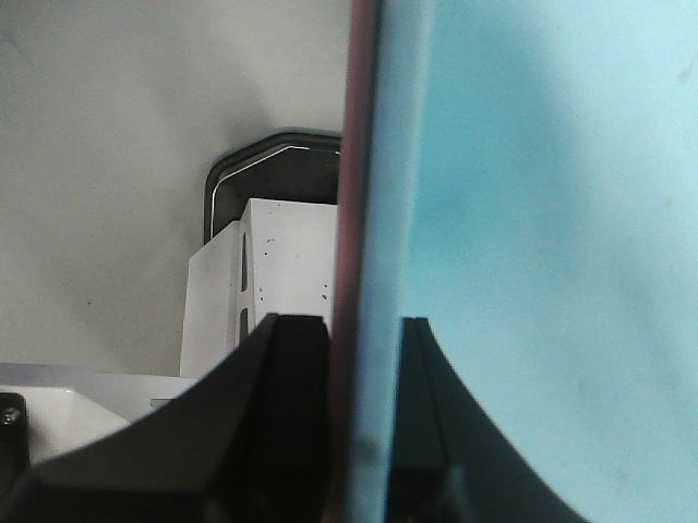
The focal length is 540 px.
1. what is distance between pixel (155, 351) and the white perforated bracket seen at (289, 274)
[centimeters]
38.8
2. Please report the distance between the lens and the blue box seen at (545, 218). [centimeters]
18.3
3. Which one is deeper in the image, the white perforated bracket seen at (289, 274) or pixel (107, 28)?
pixel (107, 28)
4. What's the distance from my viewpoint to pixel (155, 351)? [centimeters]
102.9
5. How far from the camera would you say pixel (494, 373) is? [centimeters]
19.2
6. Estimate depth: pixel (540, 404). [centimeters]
19.6
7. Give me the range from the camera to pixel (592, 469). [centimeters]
20.5
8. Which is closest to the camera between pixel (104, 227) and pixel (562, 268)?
pixel (562, 268)
